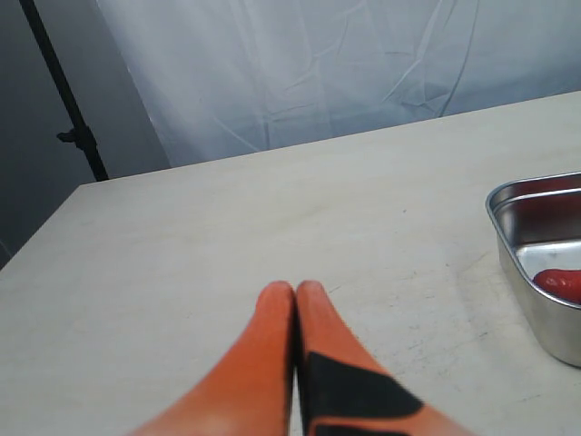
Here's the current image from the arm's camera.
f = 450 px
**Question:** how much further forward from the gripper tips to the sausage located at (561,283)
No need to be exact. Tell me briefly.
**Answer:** 19 centimetres.

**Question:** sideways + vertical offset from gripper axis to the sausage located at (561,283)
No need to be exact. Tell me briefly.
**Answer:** It's 20 centimetres to the right and 10 centimetres down.

